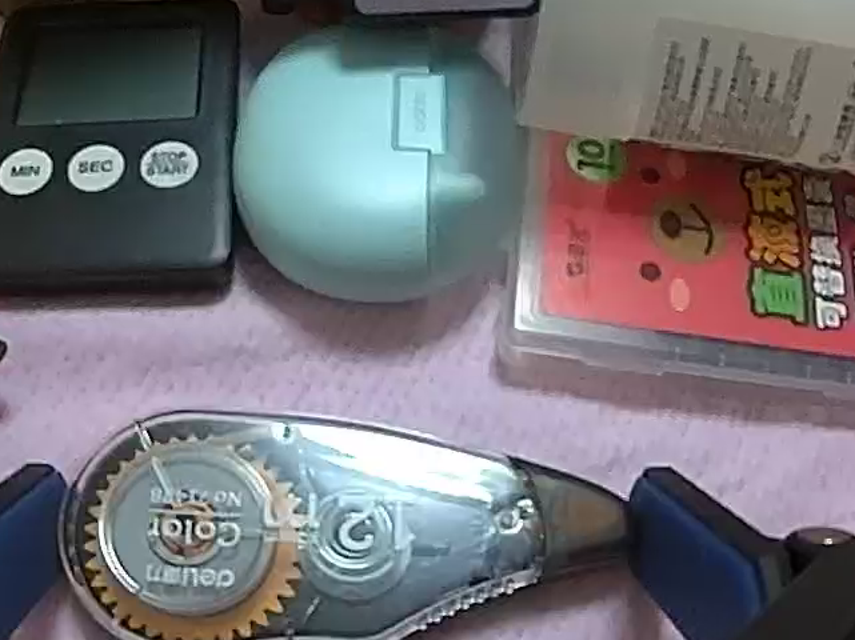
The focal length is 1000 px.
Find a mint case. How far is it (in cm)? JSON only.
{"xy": [378, 174], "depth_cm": 16.5}
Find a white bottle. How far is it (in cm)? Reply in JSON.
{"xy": [738, 31], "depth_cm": 15.3}
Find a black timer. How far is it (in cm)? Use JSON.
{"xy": [104, 143], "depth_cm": 18.4}
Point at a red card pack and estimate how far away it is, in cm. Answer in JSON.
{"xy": [731, 267], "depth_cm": 17.0}
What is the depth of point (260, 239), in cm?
16.9
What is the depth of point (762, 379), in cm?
16.1
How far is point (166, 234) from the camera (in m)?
0.17
